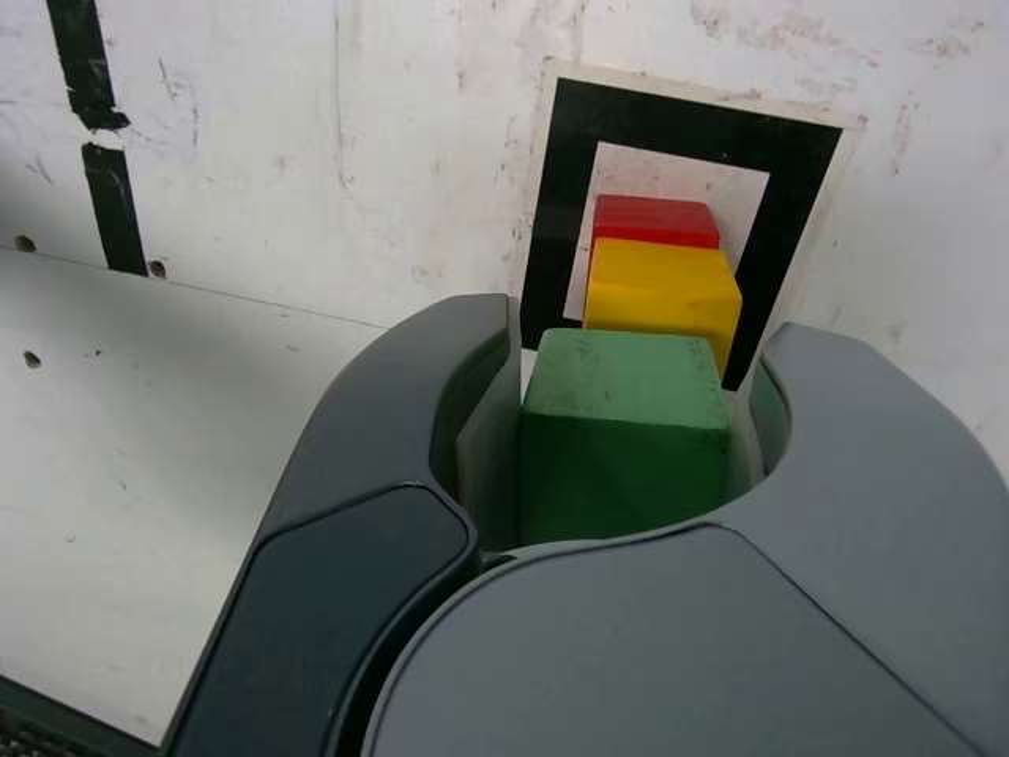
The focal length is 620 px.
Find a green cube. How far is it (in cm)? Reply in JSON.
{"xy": [623, 426], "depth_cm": 11.0}
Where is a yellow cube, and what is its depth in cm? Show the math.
Pixel: (662, 292)
Edge pixels: (589, 277), (738, 317)
Size in pixels = √((738 − 589)² + (317 − 277)²) = 154 px
True size ≈ 3.9 cm
Depth = focal length × true size / size in pixels = 620 × 3.9 / 154 = 15.7 cm
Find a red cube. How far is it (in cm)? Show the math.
Pixel: (653, 218)
Edge pixels: (592, 217), (717, 225)
Size in pixels = √((717 − 592)² + (225 − 217)²) = 125 px
True size ≈ 3.9 cm
Depth = focal length × true size / size in pixels = 620 × 3.9 / 125 = 19.3 cm
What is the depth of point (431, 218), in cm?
24.2
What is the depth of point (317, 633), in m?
0.06
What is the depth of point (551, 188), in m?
0.23
